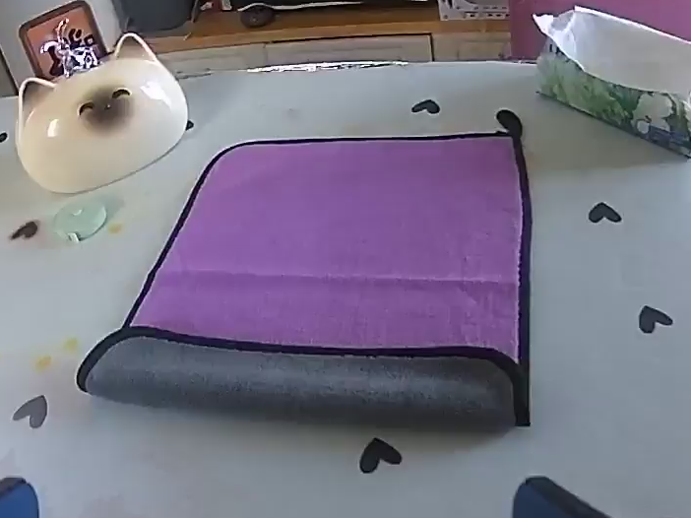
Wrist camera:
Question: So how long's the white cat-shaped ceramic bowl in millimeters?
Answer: ~172 millimeters.

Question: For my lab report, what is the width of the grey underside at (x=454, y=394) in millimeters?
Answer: ~44 millimeters.

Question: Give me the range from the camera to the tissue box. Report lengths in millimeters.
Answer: ~546 millimeters.

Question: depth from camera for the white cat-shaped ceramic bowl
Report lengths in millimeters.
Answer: ~662 millimeters.

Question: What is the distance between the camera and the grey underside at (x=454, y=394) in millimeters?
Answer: ~435 millimeters.

